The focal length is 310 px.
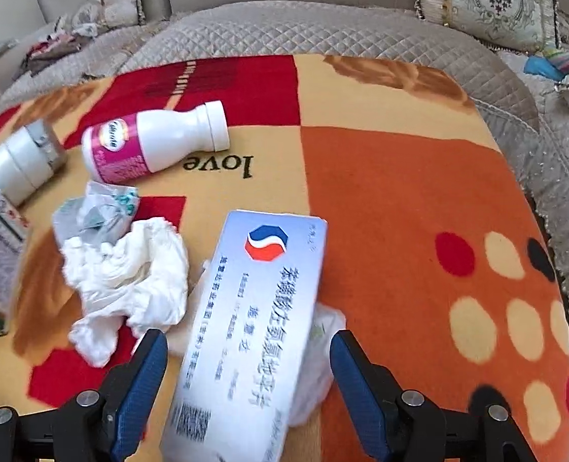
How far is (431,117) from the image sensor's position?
0.263 m

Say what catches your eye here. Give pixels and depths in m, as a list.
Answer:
- pink-labelled bottle (154, 144): 0.202 m
- silver medicine box (250, 332): 0.110 m

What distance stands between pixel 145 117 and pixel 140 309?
14.4 cm

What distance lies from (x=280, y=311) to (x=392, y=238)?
0.097 m

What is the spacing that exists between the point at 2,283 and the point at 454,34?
1.290 metres

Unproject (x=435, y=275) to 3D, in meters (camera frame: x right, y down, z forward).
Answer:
(0.087, 0.023, 0.163)

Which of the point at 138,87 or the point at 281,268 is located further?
the point at 138,87

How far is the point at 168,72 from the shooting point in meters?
0.361

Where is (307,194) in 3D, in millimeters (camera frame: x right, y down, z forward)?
(15, -23, 204)

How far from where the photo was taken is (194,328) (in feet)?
0.375

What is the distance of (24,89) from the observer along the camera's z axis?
0.855m

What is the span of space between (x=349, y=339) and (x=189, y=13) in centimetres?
157.4

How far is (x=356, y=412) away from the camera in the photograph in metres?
0.083

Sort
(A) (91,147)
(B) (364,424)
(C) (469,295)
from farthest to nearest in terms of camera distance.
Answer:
1. (A) (91,147)
2. (C) (469,295)
3. (B) (364,424)

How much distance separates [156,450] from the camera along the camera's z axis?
110 mm

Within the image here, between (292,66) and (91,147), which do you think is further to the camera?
(292,66)

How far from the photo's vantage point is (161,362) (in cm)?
10.0

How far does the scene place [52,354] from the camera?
0.138 meters
